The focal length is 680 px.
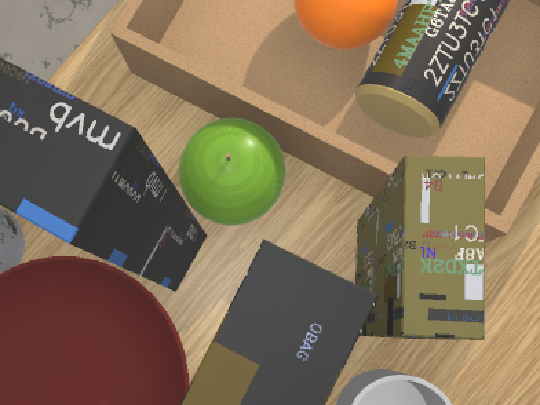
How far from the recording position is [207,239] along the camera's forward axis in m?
0.527

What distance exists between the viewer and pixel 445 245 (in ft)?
1.086

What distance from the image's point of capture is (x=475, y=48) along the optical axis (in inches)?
19.57

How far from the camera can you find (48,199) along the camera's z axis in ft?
0.813

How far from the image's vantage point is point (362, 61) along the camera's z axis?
21.70 inches

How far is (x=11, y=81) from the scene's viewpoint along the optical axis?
257 millimetres

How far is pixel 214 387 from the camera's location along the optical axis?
1.014 feet

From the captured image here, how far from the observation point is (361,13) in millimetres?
490

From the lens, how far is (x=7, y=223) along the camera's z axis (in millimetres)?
499
